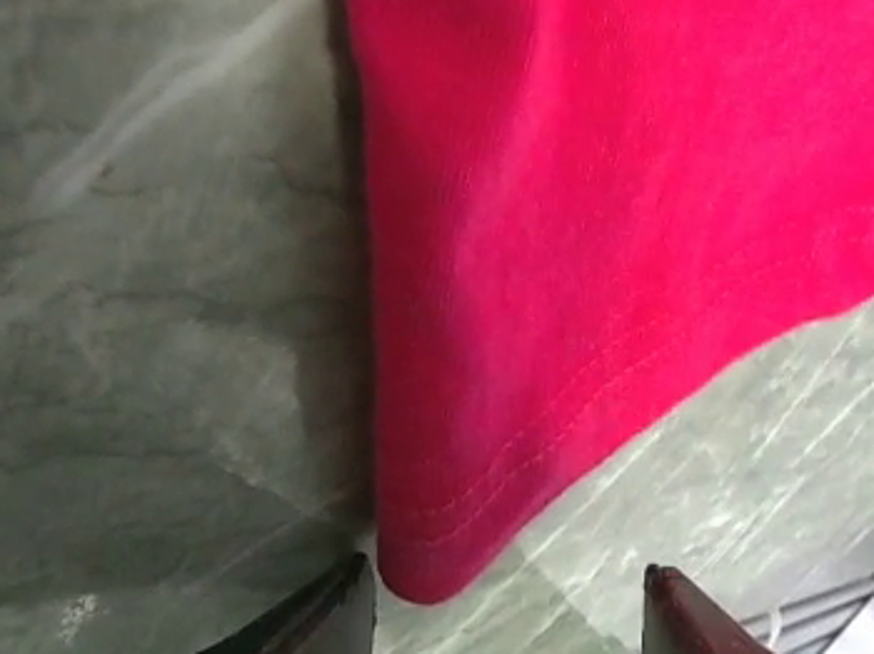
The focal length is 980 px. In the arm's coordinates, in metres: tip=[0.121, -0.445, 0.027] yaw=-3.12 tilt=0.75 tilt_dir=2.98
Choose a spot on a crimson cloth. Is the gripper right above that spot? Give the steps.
Crimson cloth: pixel (682, 96)
Where the gripper would land: (487, 566)
Error right in the image ≈ 0.039 m
Error up in the image ≈ 0.061 m
Image right, in the arm's axes = (cos(yaw), sin(yaw)) = (cos(-3.12), sin(-3.12)) = (-1.000, -0.022)
Image up, in the arm's axes = (-sin(yaw), cos(yaw)) = (0.022, -1.000)
Move = error right · image right + error up · image up = 0.039 · (-1.000, -0.022) + 0.061 · (0.022, -1.000) = (-0.038, -0.062) m
Target = tip + move = (0.121, -0.445) + (-0.038, -0.062) = (0.083, -0.507) m
Distance to move = √((-0.038)² + (-0.062)²) = 0.073 m
Lined up (within 0.02 m)? 0.073 ≥ 0.02, so no
